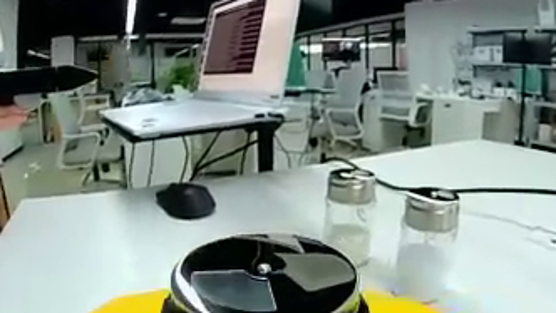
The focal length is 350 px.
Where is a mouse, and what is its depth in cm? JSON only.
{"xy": [188, 203], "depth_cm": 44.9}
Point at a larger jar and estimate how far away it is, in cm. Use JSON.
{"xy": [265, 305], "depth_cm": 7.9}
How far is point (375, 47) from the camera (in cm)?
544.8
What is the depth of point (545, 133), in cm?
383.3
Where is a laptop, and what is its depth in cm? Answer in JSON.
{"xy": [250, 27], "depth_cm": 68.7}
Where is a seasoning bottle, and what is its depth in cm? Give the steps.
Pixel: (350, 186)
Endpoints: (324, 214), (371, 218)
Size in the image = √((371 − 324)² + (218 − 214)²) = 47 px
Real size ≈ 4.4 cm
Distance from the camera = focal length × real size ÷ size in the image = 350 × 4.4 ÷ 47 = 32.8 cm
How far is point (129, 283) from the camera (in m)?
0.284
